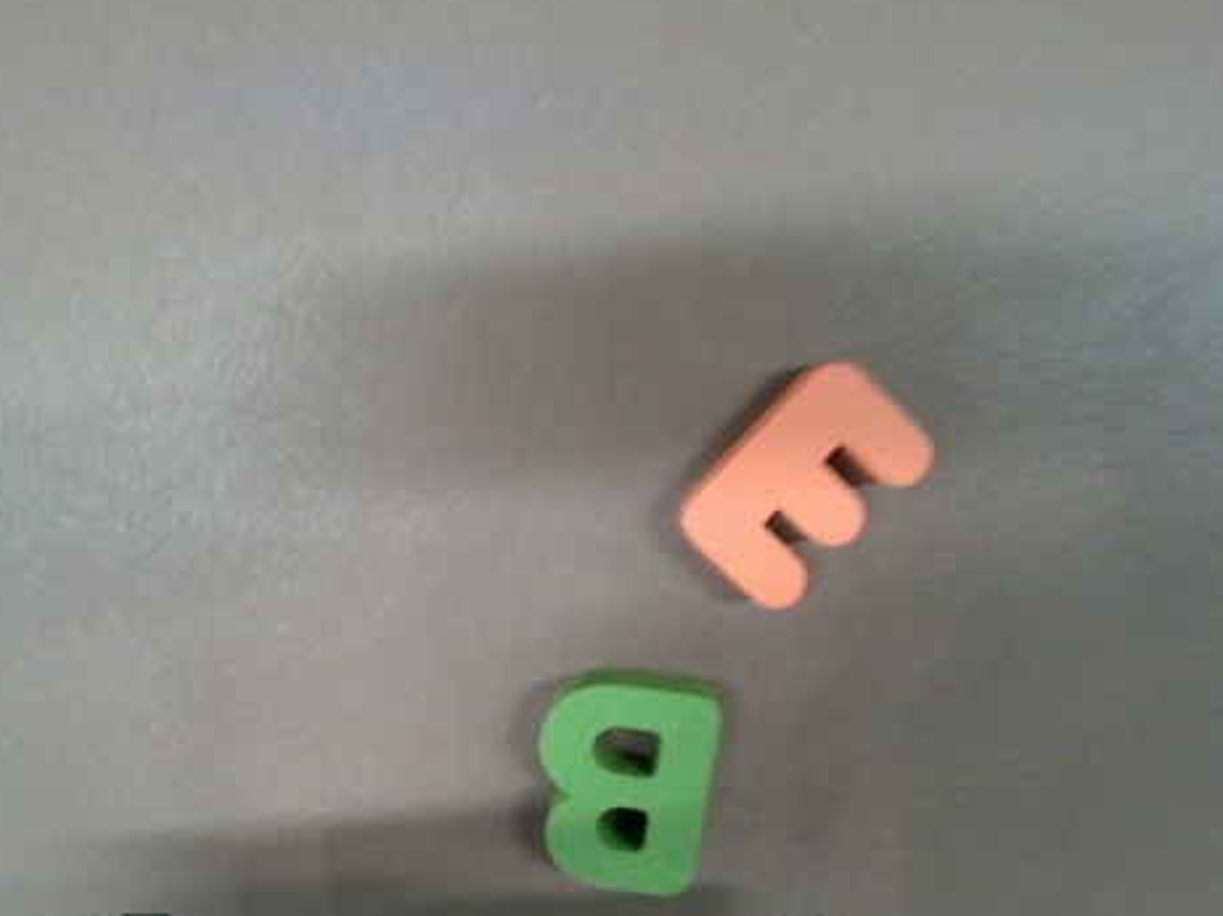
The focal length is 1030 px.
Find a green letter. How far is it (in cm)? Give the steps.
Pixel: (628, 739)
Endpoints: (607, 889), (638, 674)
Size in the image = √((638 - 607)² + (889 - 674)²) = 217 px
True size ≈ 3.3 cm
Distance = focal length × true size / size in the image = 1030 × 3.3 / 217 = 15.7 cm
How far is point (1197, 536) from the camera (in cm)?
14.8
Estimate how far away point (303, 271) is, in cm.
14.7
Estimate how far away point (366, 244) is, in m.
0.146
